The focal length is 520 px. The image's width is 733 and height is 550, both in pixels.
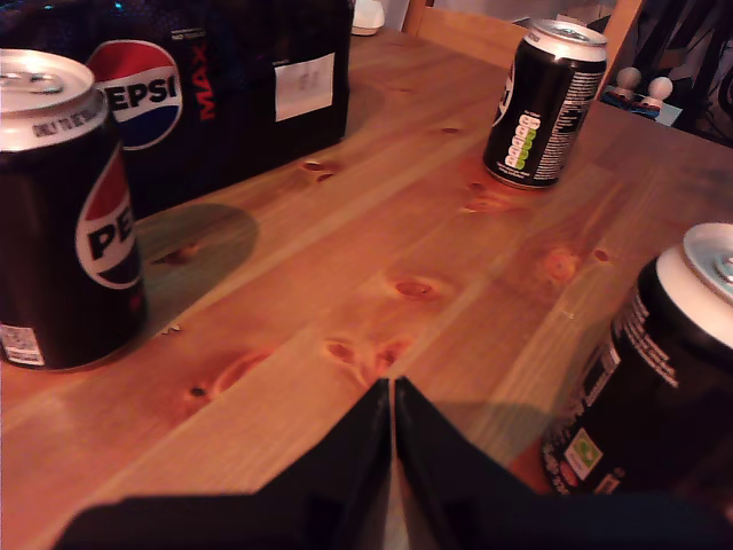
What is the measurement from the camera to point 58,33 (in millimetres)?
234

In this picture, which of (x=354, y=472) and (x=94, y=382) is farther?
(x=94, y=382)

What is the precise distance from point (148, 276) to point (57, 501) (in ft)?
0.404

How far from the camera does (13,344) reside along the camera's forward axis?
20.1 cm

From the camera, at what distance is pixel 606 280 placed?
13.38 inches

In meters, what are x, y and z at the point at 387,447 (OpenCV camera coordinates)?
(0.003, 0.037, 0.117)

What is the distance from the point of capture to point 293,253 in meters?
0.310

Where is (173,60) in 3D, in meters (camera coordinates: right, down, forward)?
(-0.109, -0.120, 0.283)

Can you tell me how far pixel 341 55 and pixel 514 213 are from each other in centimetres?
17.5

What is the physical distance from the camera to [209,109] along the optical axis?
0.313 meters

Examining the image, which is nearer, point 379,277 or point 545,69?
point 379,277

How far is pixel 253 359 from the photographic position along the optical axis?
0.243 meters

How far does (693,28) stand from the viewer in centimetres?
246.3

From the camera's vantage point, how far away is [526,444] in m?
0.230

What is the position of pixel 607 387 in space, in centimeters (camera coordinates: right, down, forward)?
(7.6, 3.5, 17.0)

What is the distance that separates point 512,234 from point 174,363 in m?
0.241

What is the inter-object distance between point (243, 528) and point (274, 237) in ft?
0.900

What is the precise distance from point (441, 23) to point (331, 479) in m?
0.846

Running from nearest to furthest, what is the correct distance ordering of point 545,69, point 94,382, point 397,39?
point 94,382
point 545,69
point 397,39

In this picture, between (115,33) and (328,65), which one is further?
(328,65)

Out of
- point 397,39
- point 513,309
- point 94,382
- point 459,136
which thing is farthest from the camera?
point 397,39

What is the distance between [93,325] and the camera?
0.210 meters

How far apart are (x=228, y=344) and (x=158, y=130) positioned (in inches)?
5.24
